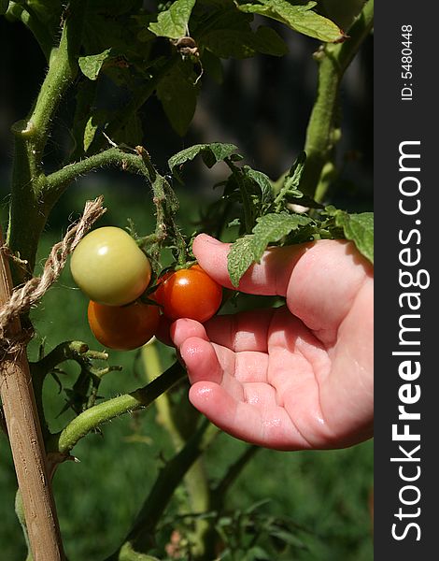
The camera depth at the ripe red tomato at 123,324 is 40.2 centimeters.
The small green tomato at 110,266 sits 38.0 centimeters from the camera.
The range from the camera to the tomato cluster at 128,282 is 38.4 centimeters.
In camera coordinates, the thick plant stem at 113,409 has a depth of 40.8 centimeters.
The distance from the camera to point 320,443 comes out to 40.5 centimeters.
Seen from the camera, point 4,299 lies at a depth of 39.4 centimeters.
